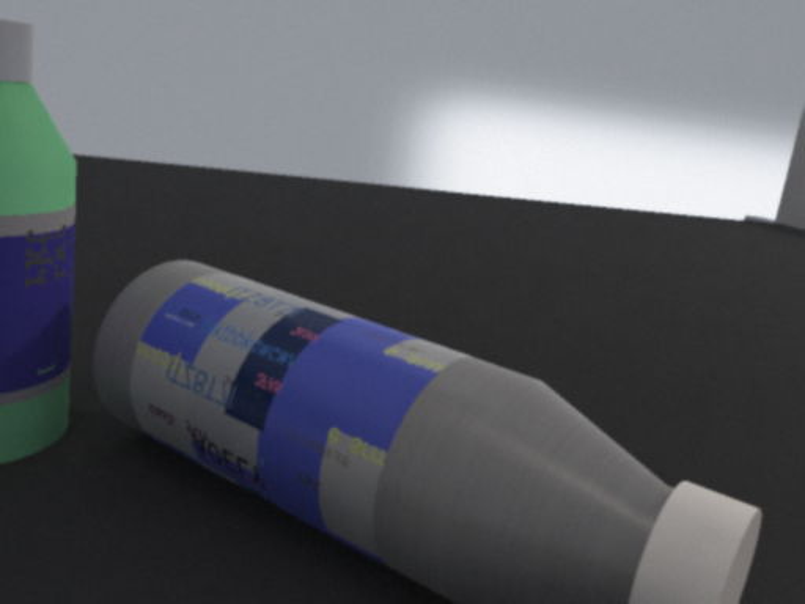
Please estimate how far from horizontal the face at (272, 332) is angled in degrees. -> 32
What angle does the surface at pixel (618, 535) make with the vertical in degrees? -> 31
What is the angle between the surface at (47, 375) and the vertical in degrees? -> 0
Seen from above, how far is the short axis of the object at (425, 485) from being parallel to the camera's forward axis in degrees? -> 36
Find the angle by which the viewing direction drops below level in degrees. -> 15
